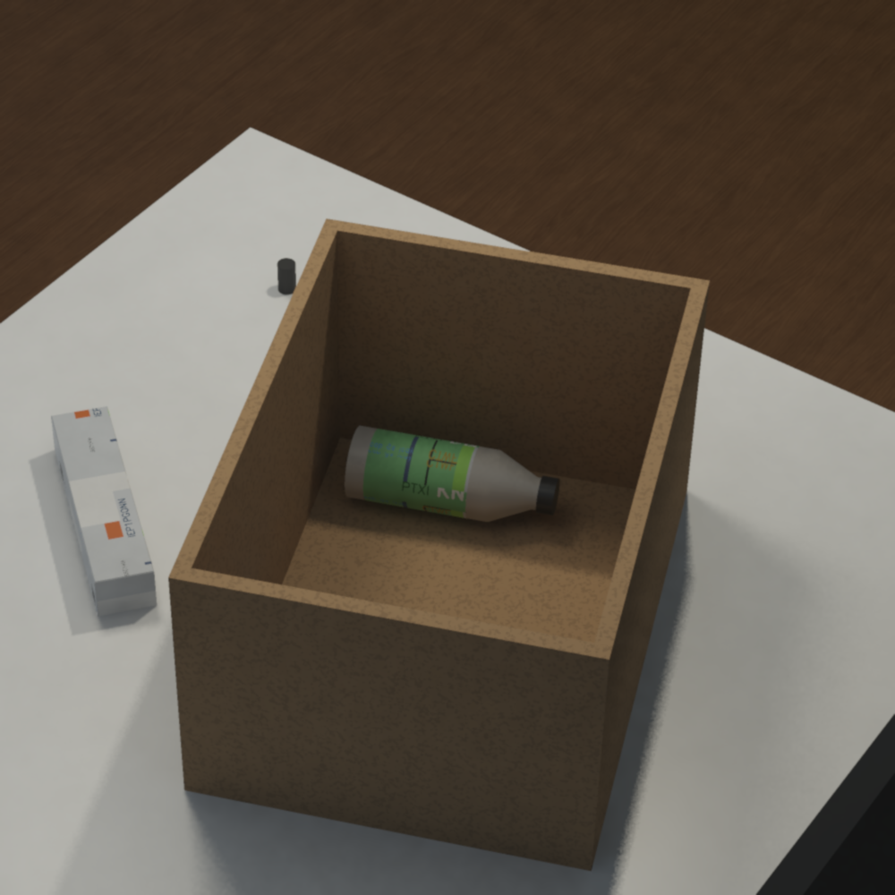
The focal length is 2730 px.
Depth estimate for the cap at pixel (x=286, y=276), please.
About 237 cm.
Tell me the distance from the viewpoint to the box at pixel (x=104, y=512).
About 212 cm.
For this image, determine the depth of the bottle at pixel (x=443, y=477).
About 214 cm.
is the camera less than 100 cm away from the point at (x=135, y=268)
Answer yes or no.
No.
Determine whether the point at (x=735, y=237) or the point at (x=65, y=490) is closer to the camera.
The point at (x=65, y=490).
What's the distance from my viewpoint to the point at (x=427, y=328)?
About 214 cm.
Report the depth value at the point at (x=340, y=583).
About 212 cm.
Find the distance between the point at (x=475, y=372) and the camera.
About 216 cm.
